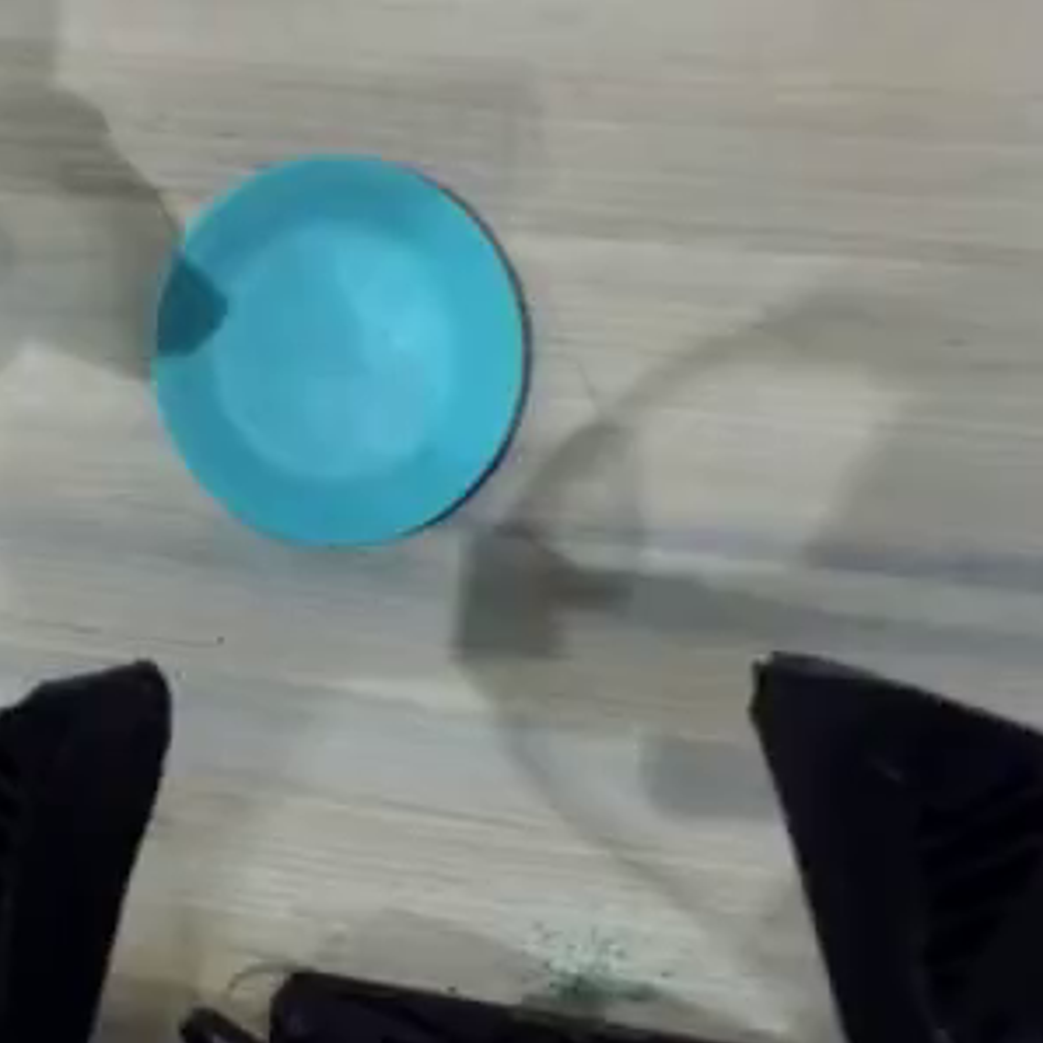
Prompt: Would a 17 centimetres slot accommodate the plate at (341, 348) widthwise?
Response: yes

